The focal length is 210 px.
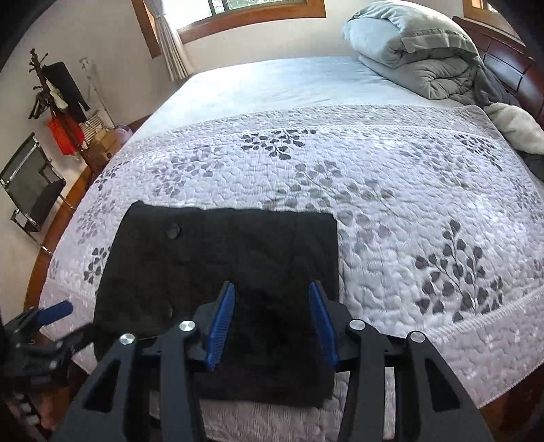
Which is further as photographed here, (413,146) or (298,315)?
(413,146)

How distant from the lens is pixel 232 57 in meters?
1.426

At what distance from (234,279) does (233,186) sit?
238 millimetres

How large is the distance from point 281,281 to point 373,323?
13.4cm

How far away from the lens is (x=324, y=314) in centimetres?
8.5

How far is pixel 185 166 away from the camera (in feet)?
1.519

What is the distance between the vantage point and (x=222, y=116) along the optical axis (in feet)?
2.094

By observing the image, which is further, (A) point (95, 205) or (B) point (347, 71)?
(B) point (347, 71)

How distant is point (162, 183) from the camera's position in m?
0.436

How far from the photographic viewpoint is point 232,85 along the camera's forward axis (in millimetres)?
849

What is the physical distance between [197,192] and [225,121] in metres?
0.340

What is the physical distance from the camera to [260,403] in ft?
0.552

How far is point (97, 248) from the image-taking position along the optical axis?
342 mm

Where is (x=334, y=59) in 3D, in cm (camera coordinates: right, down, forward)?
(37.6, -98.7, 95.3)

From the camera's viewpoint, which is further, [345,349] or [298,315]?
[298,315]

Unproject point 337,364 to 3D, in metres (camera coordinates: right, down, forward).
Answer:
(0.024, 0.050, 0.059)

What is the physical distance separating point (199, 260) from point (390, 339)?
6.86 inches
